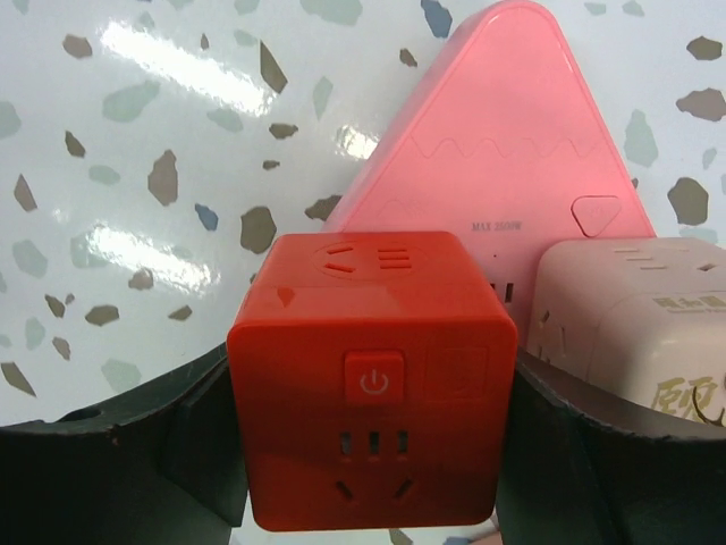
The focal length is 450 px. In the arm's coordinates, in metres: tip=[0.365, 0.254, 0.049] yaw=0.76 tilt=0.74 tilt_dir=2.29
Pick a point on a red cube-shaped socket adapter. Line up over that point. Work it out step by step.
Red cube-shaped socket adapter: at (371, 341)
Spot straight below the gripper: (367, 333)
Offset right in the image ≈ -0.001 m
Offset up in the image ≈ 0.013 m
Image right, in the arm's axes = (cos(yaw), sin(yaw)) = (cos(0.76), sin(0.76)) = (0.725, 0.689)
Image up, in the arm's axes = (-sin(yaw), cos(yaw)) = (-0.689, 0.725)
Move = offset right * image right + offset up * image up = -0.001 * (0.725, 0.689) + 0.013 * (-0.689, 0.725) = (-0.010, 0.009) m
New position = tip + move = (0.365, 0.254) + (-0.010, 0.009) = (0.355, 0.263) m
Distance to move = sqrt((-0.010)^2 + 0.009^2) = 0.013 m
Already lined up (within 0.02 m)? 0.013 < 0.02, so yes
